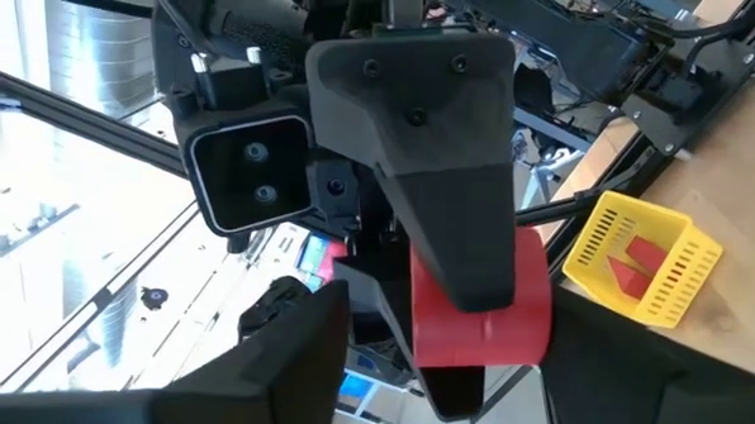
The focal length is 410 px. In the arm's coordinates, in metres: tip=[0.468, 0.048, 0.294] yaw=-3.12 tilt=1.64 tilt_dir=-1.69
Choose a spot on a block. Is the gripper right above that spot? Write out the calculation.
Block: at (488, 341)
Where the gripper would land: right of the picture
Error right in the picture ~ 0.002 m
Error up in the picture ~ -0.022 m
Picture right, in the arm's axes = (cos(yaw), sin(yaw)) = (cos(-3.12), sin(-3.12)) = (-1.000, -0.022)
Picture up, in the arm's axes = (-sin(yaw), cos(yaw)) = (0.022, -1.000)
Move = error right * picture right + error up * picture up = 0.002 * (-1.000, -0.022) + (-0.022) * (0.022, -1.000) = (-0.002, 0.022) m
New position = tip + move = (0.468, 0.048) + (-0.002, 0.022) = (0.466, 0.070) m
Length of the move = sqrt((-0.002)**2 + 0.022**2) = 0.022 m
Lined up (within 0.02 m)? 0.022 >= 0.02, so no
